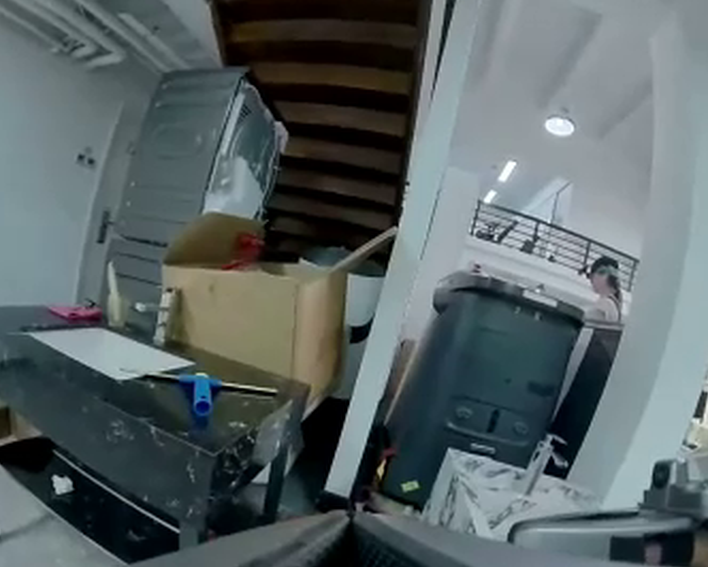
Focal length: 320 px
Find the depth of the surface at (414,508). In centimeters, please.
About 100.6 cm
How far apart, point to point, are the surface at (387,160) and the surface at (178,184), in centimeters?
About 141.1 cm
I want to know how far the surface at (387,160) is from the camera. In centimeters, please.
About 223.2 cm
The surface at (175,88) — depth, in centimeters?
About 132.9 cm
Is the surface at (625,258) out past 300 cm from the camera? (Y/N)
Y
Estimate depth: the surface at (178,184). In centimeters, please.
About 128.1 cm
